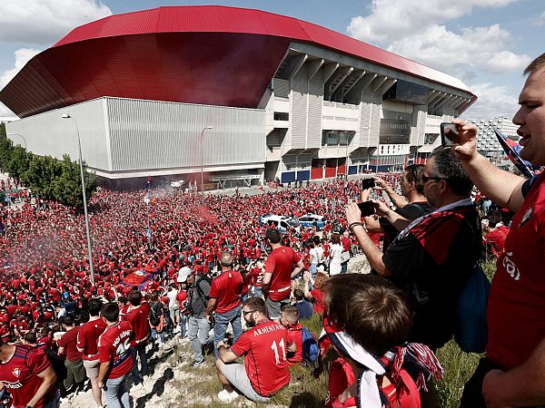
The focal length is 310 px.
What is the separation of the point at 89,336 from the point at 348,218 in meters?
3.99

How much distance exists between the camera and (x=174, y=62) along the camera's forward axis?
105 ft

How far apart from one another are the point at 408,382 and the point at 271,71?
37.6 meters

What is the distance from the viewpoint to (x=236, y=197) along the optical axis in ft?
86.4

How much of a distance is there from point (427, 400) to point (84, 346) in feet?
14.0

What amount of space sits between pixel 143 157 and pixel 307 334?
29.3 meters

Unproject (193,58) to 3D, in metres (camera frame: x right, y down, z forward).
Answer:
(-8.11, -14.99, 32.05)

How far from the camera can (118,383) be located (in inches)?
164

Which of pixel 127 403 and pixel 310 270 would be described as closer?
pixel 127 403

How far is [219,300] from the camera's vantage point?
16.5ft

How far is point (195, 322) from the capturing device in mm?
5596

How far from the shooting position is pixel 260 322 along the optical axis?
3.55 metres

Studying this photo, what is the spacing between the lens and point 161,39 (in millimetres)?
30064

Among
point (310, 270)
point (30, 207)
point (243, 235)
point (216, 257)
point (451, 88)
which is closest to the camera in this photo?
point (310, 270)

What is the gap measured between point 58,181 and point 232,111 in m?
18.5

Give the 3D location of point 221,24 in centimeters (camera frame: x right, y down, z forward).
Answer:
(-517, -1804, 3128)

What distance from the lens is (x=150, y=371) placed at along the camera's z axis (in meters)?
5.94

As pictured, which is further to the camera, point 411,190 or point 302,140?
point 302,140

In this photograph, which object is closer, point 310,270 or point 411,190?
point 411,190

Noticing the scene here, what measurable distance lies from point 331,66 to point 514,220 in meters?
43.9

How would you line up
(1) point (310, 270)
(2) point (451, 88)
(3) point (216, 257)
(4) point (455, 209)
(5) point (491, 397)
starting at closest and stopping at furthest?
(5) point (491, 397)
(4) point (455, 209)
(1) point (310, 270)
(3) point (216, 257)
(2) point (451, 88)

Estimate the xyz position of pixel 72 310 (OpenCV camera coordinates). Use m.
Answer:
(-5.57, 2.96, 8.53)

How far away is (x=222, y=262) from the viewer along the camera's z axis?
5.03 m
